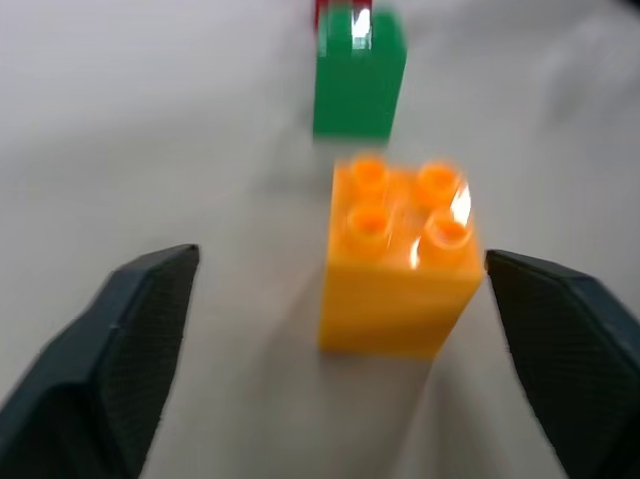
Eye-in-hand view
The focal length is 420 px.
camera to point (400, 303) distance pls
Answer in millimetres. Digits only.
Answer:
96
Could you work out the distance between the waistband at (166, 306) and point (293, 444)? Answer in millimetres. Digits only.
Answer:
waistband not visible
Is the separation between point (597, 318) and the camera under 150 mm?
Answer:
yes
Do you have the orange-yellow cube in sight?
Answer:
yes
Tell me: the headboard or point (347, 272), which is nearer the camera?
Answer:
not in the image
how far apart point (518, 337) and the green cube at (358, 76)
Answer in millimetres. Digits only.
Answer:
113
